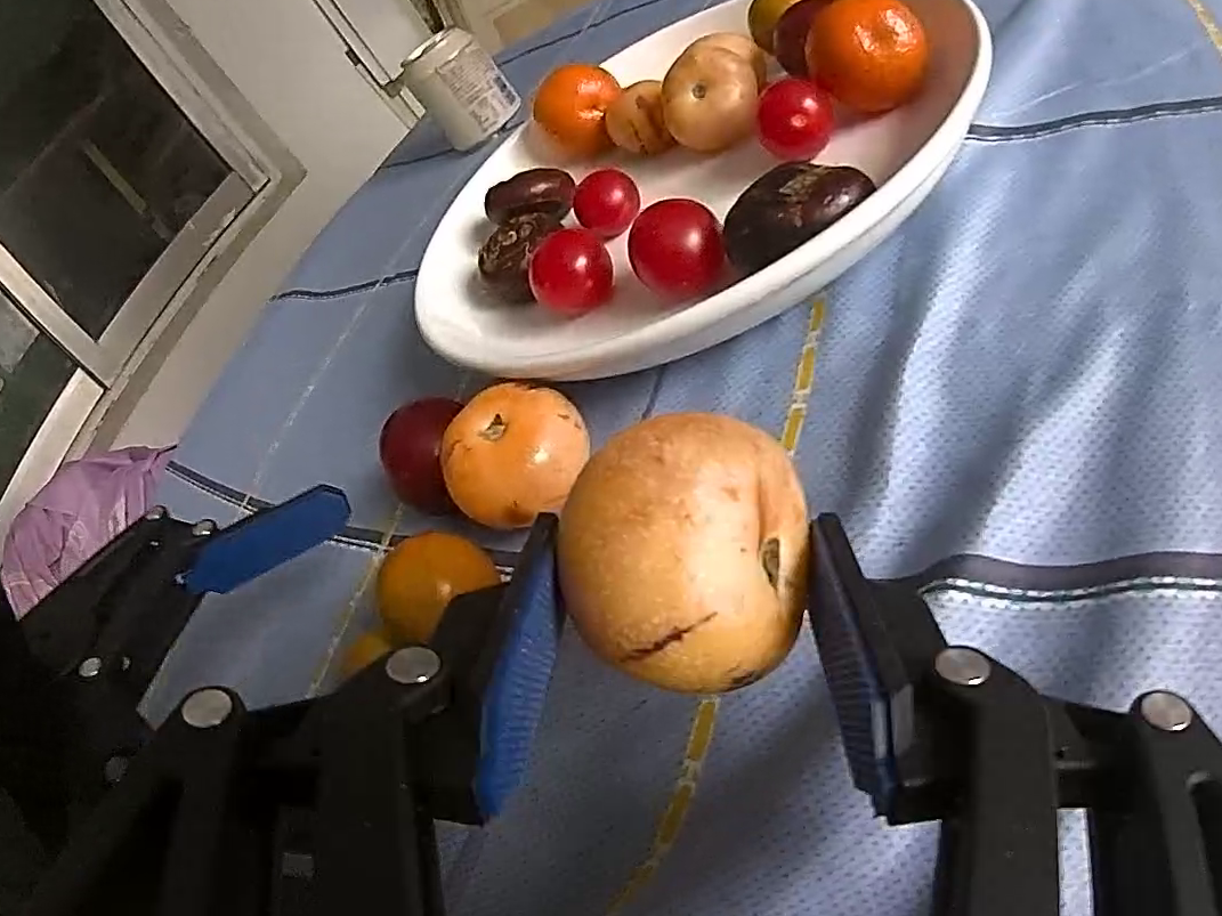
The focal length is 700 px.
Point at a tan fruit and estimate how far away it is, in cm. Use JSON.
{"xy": [685, 523], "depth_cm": 9.9}
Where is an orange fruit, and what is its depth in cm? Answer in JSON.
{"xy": [868, 48], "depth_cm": 22.5}
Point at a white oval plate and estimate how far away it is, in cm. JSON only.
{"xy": [463, 306], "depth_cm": 28.0}
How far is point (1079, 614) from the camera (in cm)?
11.6
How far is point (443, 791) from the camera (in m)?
0.063
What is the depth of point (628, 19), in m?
0.548
